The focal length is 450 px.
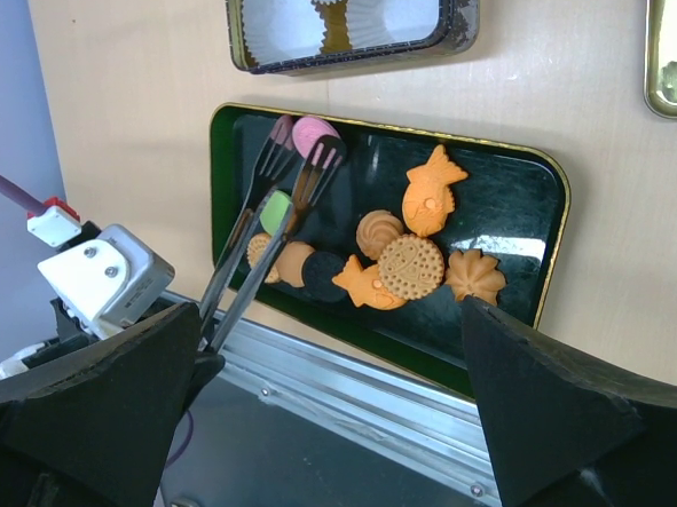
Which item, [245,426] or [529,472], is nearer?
[529,472]

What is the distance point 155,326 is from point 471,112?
0.252m

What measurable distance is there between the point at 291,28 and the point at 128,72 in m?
0.270

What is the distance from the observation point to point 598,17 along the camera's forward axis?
0.244 metres

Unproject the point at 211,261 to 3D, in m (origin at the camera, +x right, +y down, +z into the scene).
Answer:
(-0.142, 0.009, 0.508)

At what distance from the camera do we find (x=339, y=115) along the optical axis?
359mm

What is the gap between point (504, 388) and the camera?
0.109 m

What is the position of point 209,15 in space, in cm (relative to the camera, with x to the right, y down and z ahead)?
(-11.9, -22.0, 41.5)

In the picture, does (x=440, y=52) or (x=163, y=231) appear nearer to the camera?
(x=440, y=52)

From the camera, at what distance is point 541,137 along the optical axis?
0.276 metres

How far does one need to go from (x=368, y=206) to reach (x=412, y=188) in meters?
0.053

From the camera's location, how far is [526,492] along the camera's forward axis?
0.097m

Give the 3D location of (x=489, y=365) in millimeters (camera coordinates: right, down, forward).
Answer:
(40, 30, 120)

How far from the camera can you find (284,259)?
15.79 inches

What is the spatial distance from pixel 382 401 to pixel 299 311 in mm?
110

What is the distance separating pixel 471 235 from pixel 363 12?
0.550 ft

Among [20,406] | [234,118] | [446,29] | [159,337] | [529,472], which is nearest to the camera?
[20,406]

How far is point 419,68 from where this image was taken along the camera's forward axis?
0.311 meters

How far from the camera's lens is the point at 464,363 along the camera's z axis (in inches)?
13.53

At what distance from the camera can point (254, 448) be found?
544mm

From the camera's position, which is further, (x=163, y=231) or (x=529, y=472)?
(x=163, y=231)

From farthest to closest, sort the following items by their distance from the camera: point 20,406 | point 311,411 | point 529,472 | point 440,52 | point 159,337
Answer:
point 311,411 → point 440,52 → point 159,337 → point 529,472 → point 20,406

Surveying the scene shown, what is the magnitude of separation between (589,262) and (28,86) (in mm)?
774
